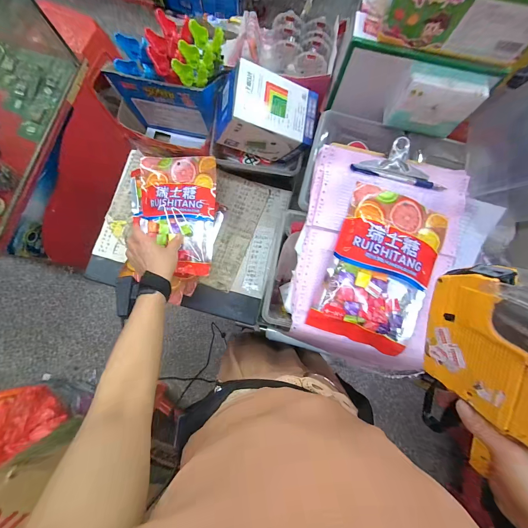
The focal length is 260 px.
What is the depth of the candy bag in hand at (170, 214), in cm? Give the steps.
Edge pixels: (177, 157), (177, 275)
Actual size: about 25.2 cm
Apparent size = 275 - 157 = 118 px
Distance from the camera = focal length * actual size / apparent size = 260 * 25.2 / 118 = 55.5 cm
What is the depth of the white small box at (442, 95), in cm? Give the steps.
Edge pixels: (396, 82), (485, 100)
Actual size: about 14.5 cm
Apparent size = sqrt((485 - 396)^2 + (100 - 82)^2) = 91 px
Distance from the camera = focal length * actual size / apparent size = 260 * 14.5 / 91 = 41.4 cm
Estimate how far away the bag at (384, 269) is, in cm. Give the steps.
Edge pixels: (407, 196), (352, 340)
Actual size: about 24.7 cm
Apparent size = sqrt((407 - 352)^2 + (340 - 196)^2) = 154 px
Distance from the camera = focal length * actual size / apparent size = 260 * 24.7 / 154 = 41.7 cm
